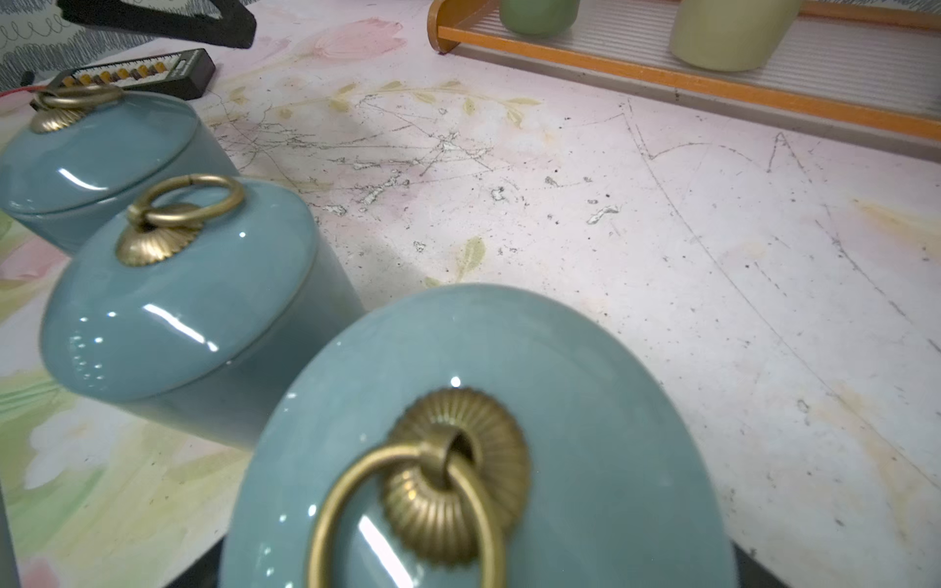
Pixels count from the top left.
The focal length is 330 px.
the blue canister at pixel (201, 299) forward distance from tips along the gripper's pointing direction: 0.4 inches
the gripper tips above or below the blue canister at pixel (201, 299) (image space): Below
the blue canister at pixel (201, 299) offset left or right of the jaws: Left by 2.6 inches
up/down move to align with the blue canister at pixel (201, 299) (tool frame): Up by 1.9 inches
